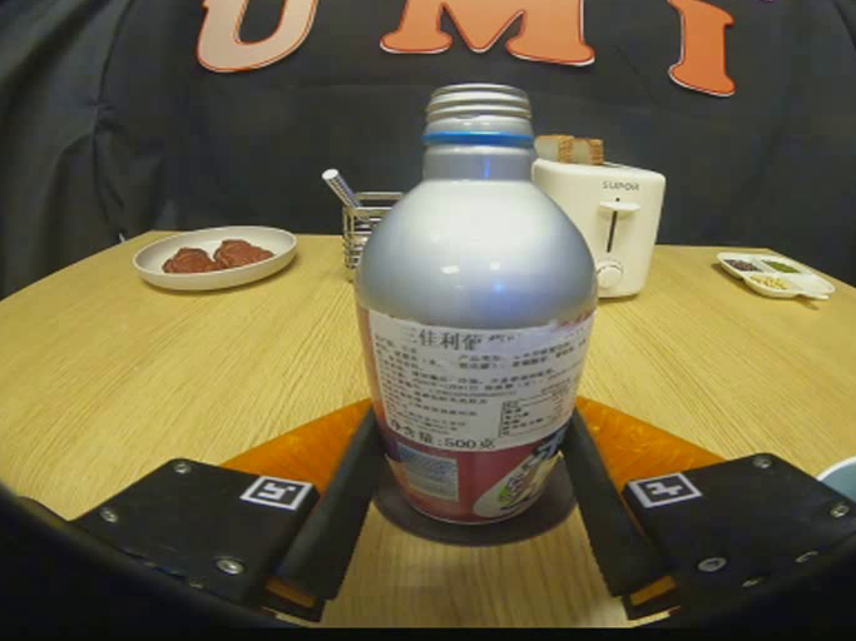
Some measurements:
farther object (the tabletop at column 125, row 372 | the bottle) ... The tabletop
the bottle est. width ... 6.3 cm
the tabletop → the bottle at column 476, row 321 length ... 31.1 cm
